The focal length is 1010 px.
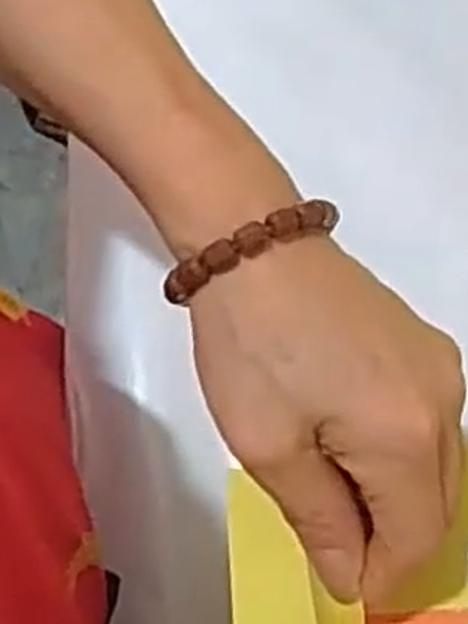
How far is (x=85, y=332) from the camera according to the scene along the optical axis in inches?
17.69

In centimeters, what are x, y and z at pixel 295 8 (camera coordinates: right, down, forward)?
(3.2, -15.8, 51.2)

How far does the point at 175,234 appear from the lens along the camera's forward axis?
27.8 centimetres

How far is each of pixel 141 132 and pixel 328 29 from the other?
0.859ft

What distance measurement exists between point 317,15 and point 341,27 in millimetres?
14

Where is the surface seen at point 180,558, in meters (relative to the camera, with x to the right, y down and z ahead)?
(-0.021, 0.099, 0.420)

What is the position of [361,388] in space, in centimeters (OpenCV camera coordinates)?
(3.3, 2.0, 26.2)

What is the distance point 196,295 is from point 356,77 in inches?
10.50

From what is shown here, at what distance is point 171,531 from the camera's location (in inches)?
16.69

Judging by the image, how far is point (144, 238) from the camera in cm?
45.3

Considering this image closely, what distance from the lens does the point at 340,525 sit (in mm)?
282

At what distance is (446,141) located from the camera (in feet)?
1.632

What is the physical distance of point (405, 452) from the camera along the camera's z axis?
0.852ft

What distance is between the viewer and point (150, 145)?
0.276m

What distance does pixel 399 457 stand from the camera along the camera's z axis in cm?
26.0
